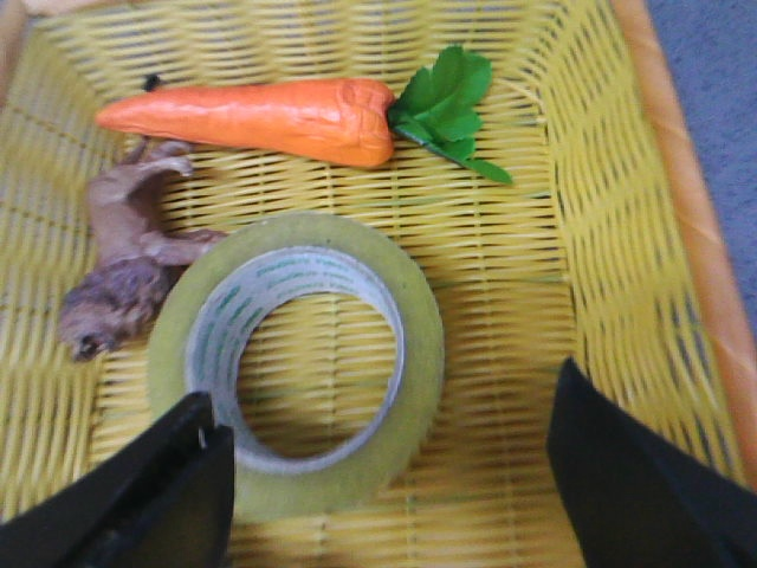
Q: If the gripper swept sideways toward the tape, which of its sides, right or left, would the gripper reach first, as seen from the camera?
A: right
Q: The yellow basket located at <593, 260> should sit in the middle of the final image. Trimming is not allowed, only adding canvas: which side, left or right?
A: right
Q: If the photo is cropped starting at the lower edge, would the tape be removed before the carrot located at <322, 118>?
A: yes
Q: Should someone who says the tape appears right of the gripper in the wrist camera view be corrected?
A: yes
